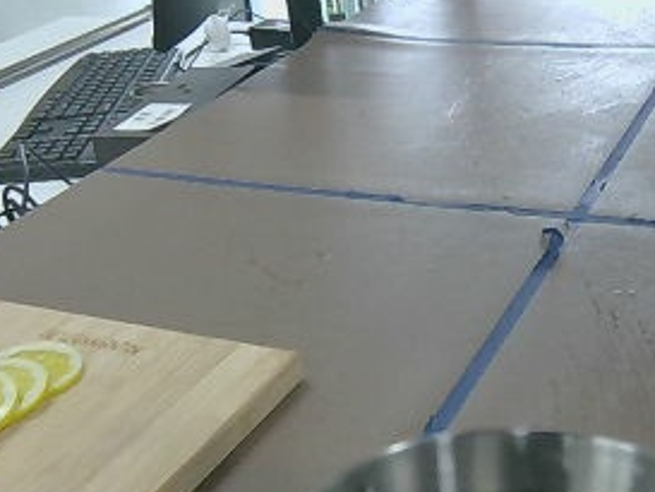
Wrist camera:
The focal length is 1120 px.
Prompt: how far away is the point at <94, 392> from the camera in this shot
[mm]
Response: The point at <94, 392> appears at a camera distance of 579 mm.

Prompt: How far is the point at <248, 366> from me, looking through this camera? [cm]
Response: The distance from the camera to the point at <248, 366> is 58.7 cm.

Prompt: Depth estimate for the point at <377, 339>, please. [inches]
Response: The point at <377, 339> lies at roughly 25.0 in from the camera.

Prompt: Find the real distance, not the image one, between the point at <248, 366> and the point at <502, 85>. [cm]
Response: As the crow flies, the point at <248, 366> to the point at <502, 85> is 52.6 cm.

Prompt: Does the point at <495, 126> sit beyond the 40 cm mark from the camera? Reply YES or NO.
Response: YES.

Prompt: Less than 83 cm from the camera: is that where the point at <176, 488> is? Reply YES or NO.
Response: YES.

